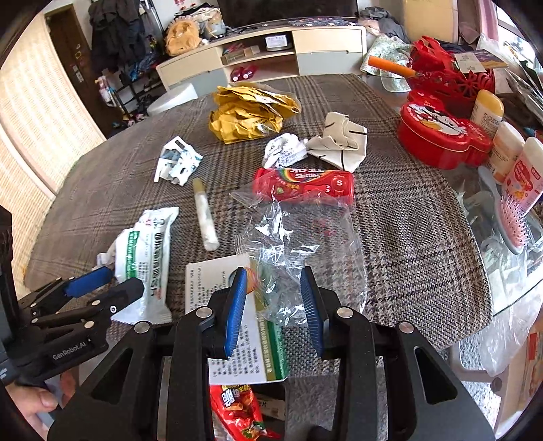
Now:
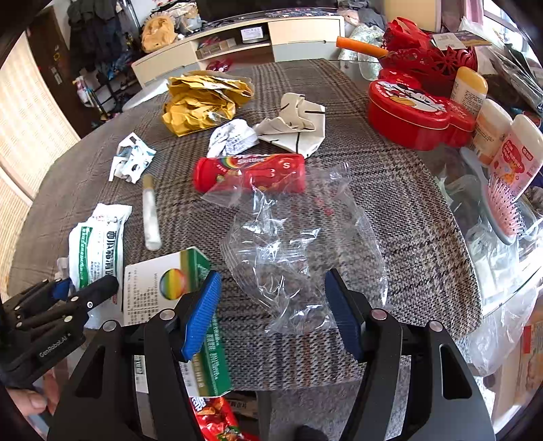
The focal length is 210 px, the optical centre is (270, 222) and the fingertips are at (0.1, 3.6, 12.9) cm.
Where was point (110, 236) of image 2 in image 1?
[157, 237]
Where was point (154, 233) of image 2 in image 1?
[212, 234]
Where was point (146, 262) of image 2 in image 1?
[211, 261]
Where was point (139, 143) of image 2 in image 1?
[187, 147]
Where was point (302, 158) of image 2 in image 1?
[351, 175]
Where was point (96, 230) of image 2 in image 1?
[144, 232]
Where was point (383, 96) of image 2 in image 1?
[414, 119]
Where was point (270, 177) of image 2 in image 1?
[326, 192]
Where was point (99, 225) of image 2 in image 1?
[147, 228]
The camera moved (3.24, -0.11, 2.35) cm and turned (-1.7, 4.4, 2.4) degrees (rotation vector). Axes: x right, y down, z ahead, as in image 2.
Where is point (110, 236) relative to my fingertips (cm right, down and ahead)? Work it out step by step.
Same point in image 1: (157, 237)
Lens distortion: too large to triangulate
Depth by eye ≈ 16.7 cm
Right of the camera ≈ -16.3 cm
Down from the camera ≈ 1.4 cm
Offset = (right, down, depth) - fingertips = (-16.3, 1.4, 16.7) - (0.1, 3.6, 12.9) = (-16.4, -2.2, 3.8) cm
Between the fingers? no
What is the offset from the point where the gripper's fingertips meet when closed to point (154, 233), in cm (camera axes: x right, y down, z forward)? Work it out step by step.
Same point in image 1: (212, 234)
Lens distortion: too large to triangulate
Depth by eye ≈ 16.1 cm
Right of the camera ≈ -10.0 cm
Down from the camera ≈ 0.9 cm
Offset = (right, down, depth) - fingertips = (-10.0, 0.9, 16.1) - (0.1, 3.6, 12.9) = (-10.1, -2.7, 3.2) cm
Between the fingers? no
